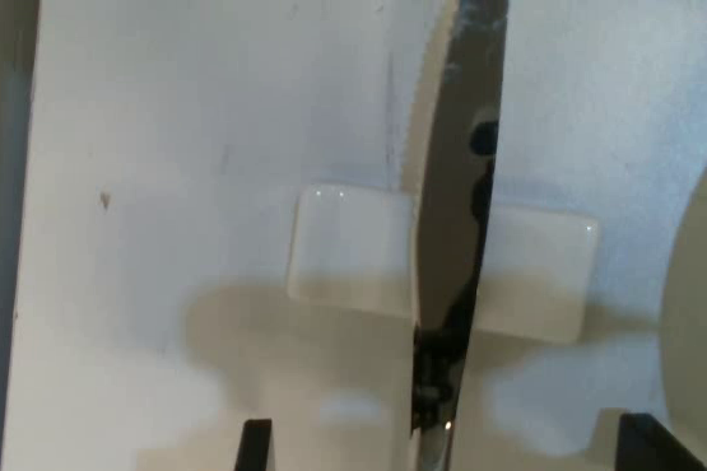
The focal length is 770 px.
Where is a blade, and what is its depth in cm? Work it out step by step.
Position in the image: (459, 172)
Edges: (416, 277), (477, 285)
Span in pixels = √((477 − 416)² + (285 − 277)²) = 62 px
Real span ≈ 1.5 cm
Depth = focal length × real span / span in pixels = 770 × 1.5 / 62 = 18.6 cm
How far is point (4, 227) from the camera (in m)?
0.246
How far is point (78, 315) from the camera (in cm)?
24.1
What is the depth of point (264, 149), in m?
0.220
